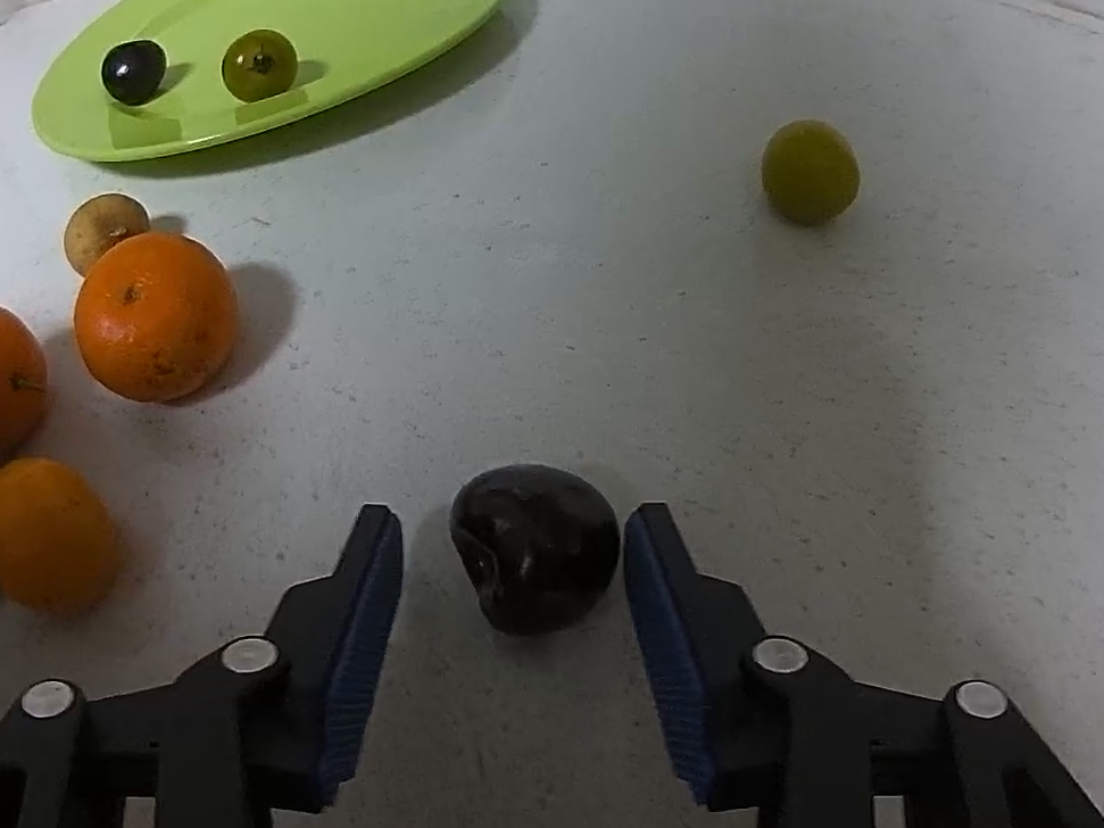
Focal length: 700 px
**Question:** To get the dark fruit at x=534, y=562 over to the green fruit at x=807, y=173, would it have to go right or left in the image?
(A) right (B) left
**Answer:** A

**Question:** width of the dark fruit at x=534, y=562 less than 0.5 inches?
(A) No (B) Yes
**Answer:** A

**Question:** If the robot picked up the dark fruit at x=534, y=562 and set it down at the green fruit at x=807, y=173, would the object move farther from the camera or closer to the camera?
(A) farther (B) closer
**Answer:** A

